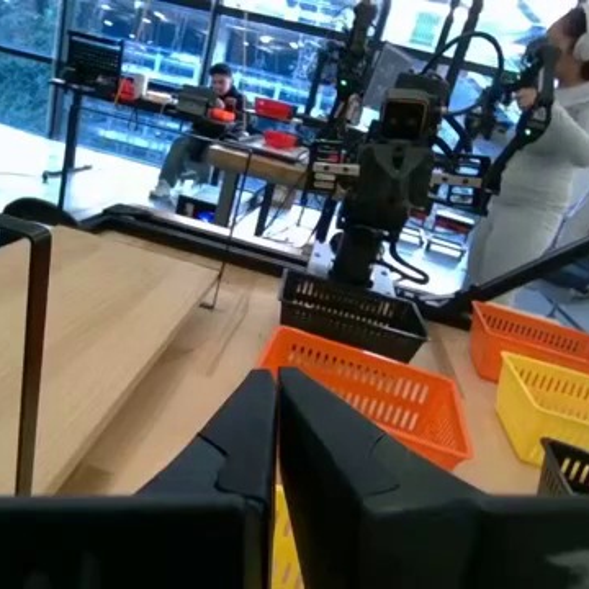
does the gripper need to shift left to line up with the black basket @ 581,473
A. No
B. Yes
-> A. No
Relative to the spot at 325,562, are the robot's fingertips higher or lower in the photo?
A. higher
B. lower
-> A. higher
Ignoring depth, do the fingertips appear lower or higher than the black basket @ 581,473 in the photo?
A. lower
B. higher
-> B. higher
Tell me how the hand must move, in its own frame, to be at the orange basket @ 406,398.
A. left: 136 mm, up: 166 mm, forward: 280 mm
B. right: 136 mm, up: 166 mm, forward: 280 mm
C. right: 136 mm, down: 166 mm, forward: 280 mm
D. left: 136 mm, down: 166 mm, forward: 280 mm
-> C. right: 136 mm, down: 166 mm, forward: 280 mm
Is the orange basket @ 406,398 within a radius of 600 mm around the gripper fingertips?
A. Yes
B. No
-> A. Yes
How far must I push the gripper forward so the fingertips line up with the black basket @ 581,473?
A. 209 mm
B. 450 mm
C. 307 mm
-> A. 209 mm
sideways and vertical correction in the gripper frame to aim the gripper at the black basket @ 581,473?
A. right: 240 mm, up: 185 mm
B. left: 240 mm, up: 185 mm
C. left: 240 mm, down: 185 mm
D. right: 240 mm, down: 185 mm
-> D. right: 240 mm, down: 185 mm
